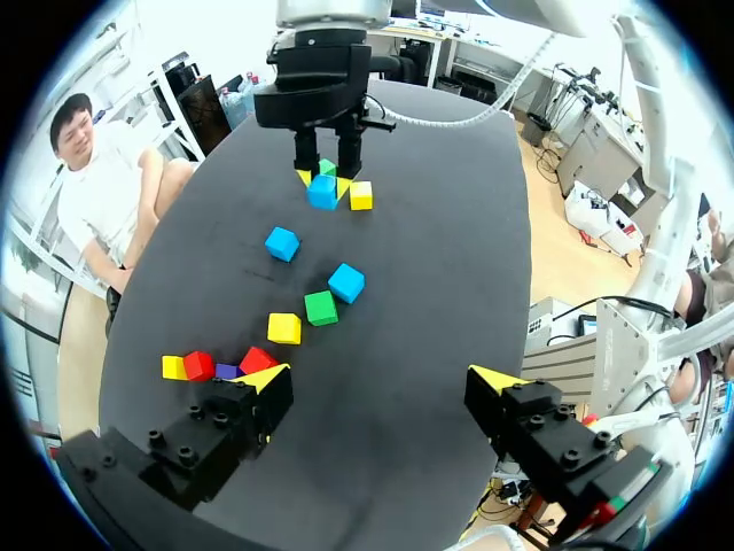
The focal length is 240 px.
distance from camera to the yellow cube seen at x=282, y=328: 244 mm
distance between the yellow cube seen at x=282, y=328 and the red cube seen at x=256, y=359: 47 mm
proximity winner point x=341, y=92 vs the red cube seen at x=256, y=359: point x=341, y=92
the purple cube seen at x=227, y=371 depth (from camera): 220 mm
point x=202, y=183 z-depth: 368 mm
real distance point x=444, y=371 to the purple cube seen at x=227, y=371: 250 mm
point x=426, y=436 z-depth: 230 mm
